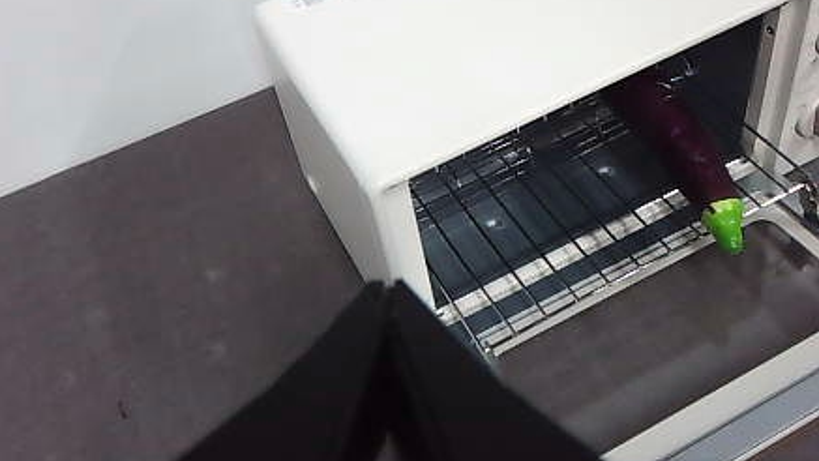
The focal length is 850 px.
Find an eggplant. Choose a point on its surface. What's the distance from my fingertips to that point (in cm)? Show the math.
Where the fingertips would meet: at (392, 342), depth: about 12.3 cm
Eggplant: at (647, 104), depth: about 57.8 cm
Ahead = object depth - fingertip depth = 57.8 - 12.3 = 45.5 cm
Right of the fingertips: about 17.7 cm
Down from the fingertips: about -5.3 cm
Distance = sqrt(ahead^2 + right^2 + down^2) = sqrt(45.5^2 + 17.7^2 + (-5.3)^2) = 49.1 cm
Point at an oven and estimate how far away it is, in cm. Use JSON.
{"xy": [443, 66], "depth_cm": 51.2}
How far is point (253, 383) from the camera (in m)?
0.619
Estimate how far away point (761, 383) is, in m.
0.509
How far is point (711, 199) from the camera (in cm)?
53.4
